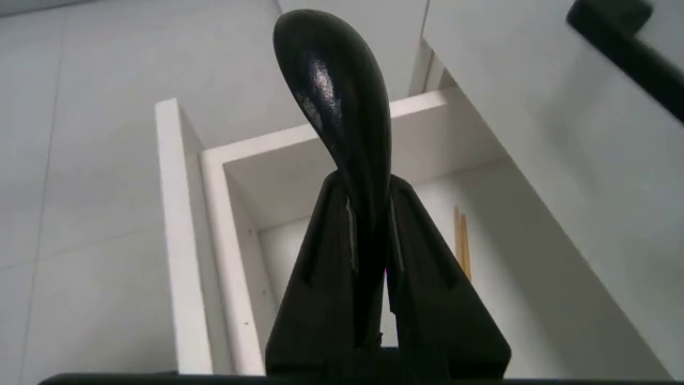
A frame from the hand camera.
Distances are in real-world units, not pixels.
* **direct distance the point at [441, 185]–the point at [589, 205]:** 10.4 in
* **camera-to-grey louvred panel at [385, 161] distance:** not in view
